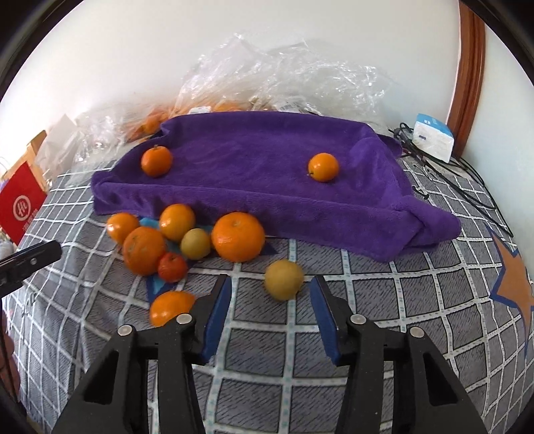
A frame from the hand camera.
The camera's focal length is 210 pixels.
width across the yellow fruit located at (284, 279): 2.5 cm
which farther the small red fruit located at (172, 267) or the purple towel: The purple towel
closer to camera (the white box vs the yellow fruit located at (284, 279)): The yellow fruit
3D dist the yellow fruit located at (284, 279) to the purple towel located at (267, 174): 13.5 cm
